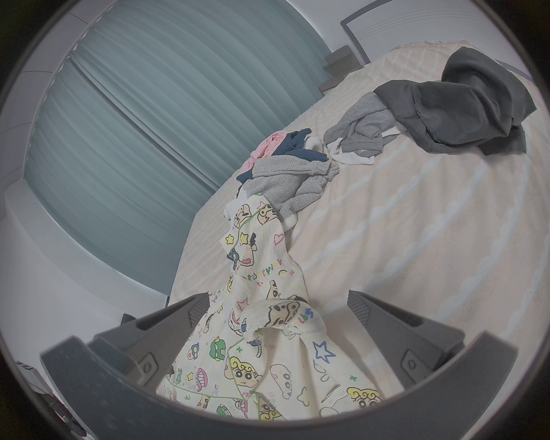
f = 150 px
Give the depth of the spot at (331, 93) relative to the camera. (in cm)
Maybe 75.1 cm.
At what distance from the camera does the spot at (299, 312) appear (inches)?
It's 6.1 in away.
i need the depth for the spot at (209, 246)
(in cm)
I'd say 53.8 cm.
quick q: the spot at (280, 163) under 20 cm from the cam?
No
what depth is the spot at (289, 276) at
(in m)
The depth is 0.211 m.
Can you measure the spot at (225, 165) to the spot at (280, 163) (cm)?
Around 101.5 cm, point to point.
